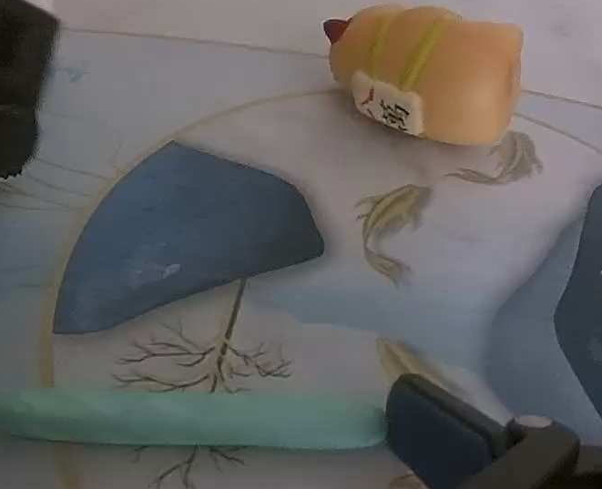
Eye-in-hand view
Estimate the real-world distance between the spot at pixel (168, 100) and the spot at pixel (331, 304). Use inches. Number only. 4.6
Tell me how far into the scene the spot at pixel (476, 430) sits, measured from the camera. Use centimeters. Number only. 10.4
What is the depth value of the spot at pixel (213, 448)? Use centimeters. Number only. 14.9
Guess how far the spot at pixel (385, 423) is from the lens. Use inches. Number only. 5.9
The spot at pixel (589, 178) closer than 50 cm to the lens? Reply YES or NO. YES.
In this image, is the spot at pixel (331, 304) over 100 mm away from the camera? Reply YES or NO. YES.
